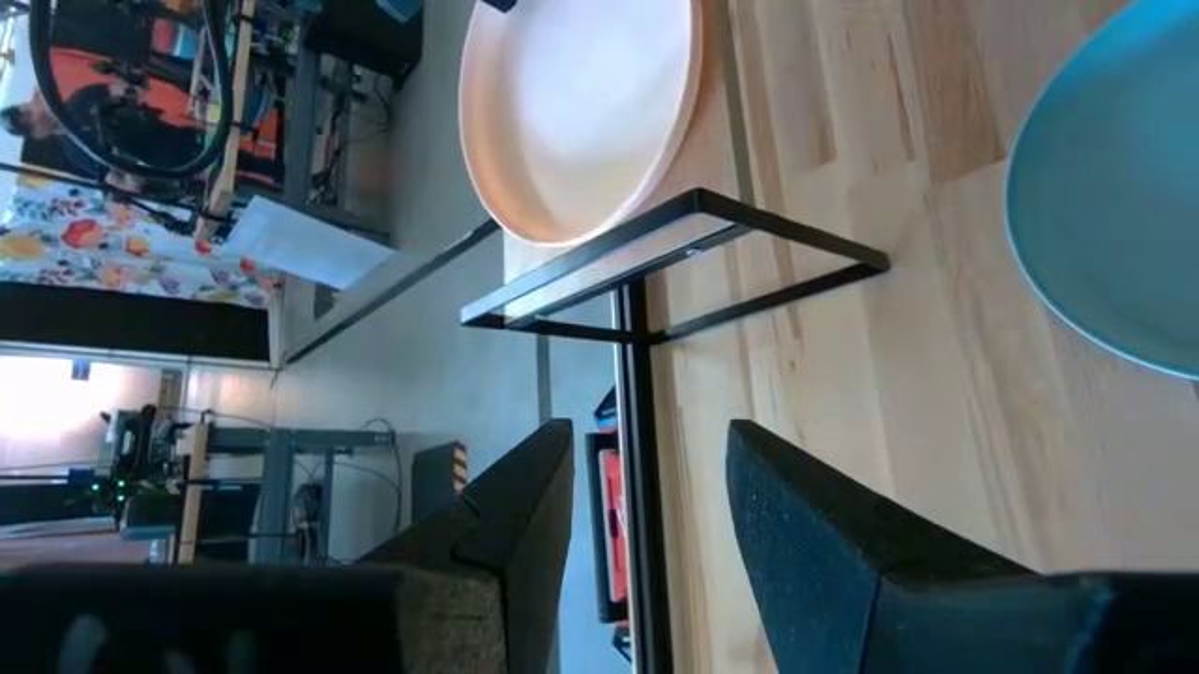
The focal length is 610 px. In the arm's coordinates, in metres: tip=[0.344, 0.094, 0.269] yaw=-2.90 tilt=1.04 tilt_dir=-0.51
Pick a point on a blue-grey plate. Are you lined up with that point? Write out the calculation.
Blue-grey plate: at (1106, 158)
Spot straight below the gripper: (1100, 484)
Gap right in the picture ~ 0.033 m
Gap up in the picture ~ 0.151 m
Picture right, in the arm's axes = (cos(yaw), sin(yaw)) = (cos(-2.90), sin(-2.90)) = (-0.971, -0.239)
Picture up, in the arm's axes = (-sin(yaw), cos(yaw)) = (0.239, -0.971)
Move = gap right * picture right + gap up * picture up = 0.033 * (-0.971, -0.239) + 0.151 * (0.239, -0.971) = (0.004, -0.155) m
Target = tip + move = (0.344, 0.094) + (0.004, -0.155) = (0.348, -0.061) m
Length of the move = sqrt(0.004**2 + (-0.155)**2) = 0.155 m
Lined up (within 0.02 m)? 0.155 >= 0.02, so no
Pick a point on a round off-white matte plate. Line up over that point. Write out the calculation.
Round off-white matte plate: at (581, 66)
Spot straight below the gripper: (1100, 484)
Gap right in the picture ~ -0.161 m
Gap up in the picture ~ 0.244 m
Picture right, in the arm's axes = (cos(yaw), sin(yaw)) = (cos(-2.90), sin(-2.90)) = (-0.971, -0.239)
Picture up, in the arm's axes = (-sin(yaw), cos(yaw)) = (0.239, -0.971)
Move = gap right * picture right + gap up * picture up = -0.161 * (-0.971, -0.239) + 0.244 * (0.239, -0.971) = (0.215, -0.198) m
Target = tip + move = (0.344, 0.094) + (0.215, -0.198) = (0.559, -0.104) m
Length of the move = sqrt(0.215**2 + (-0.198)**2) = 0.292 m
Lined up to begin with (within 0.02 m)? 0.292 >= 0.02, so no
